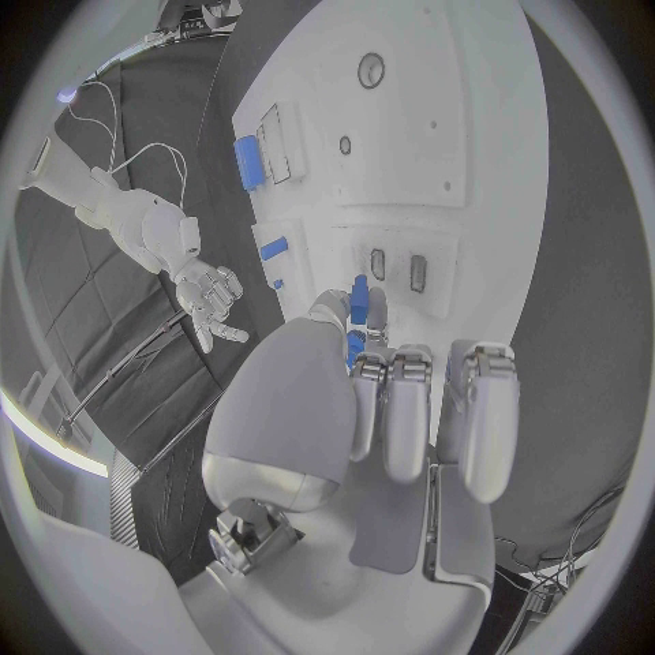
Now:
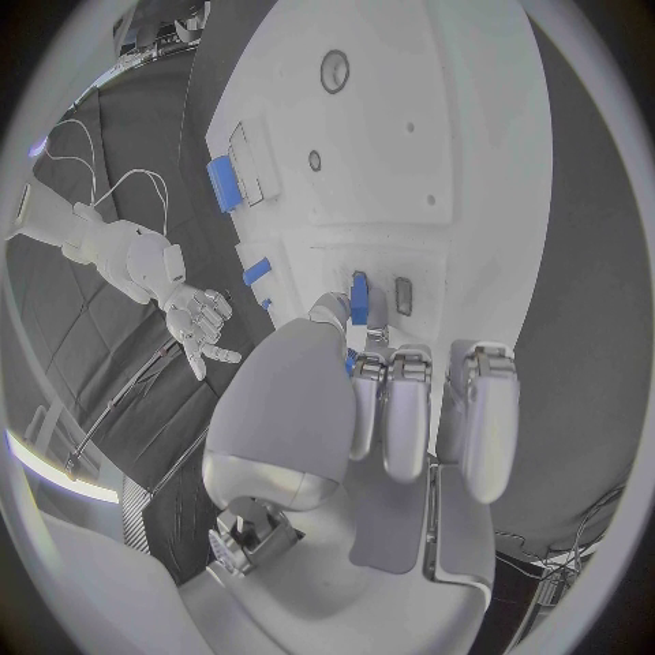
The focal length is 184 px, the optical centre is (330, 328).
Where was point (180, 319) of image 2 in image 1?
[191, 292]
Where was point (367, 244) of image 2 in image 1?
[387, 225]
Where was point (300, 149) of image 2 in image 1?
[332, 135]
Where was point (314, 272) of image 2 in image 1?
[332, 252]
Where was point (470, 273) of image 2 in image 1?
[478, 255]
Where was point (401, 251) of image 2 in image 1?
[418, 231]
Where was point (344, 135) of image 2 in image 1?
[374, 125]
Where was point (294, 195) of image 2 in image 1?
[319, 177]
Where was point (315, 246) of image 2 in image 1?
[336, 225]
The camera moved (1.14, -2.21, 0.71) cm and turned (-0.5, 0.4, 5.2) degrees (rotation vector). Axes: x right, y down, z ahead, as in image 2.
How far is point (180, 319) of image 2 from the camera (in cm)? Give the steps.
Match in image 1: (191, 292)
Lens distortion: too large to triangulate
Depth ≈ 25.8 cm
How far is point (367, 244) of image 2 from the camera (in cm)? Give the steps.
Match in image 1: (387, 225)
Lens distortion: too large to triangulate
Depth ≈ 12.9 cm
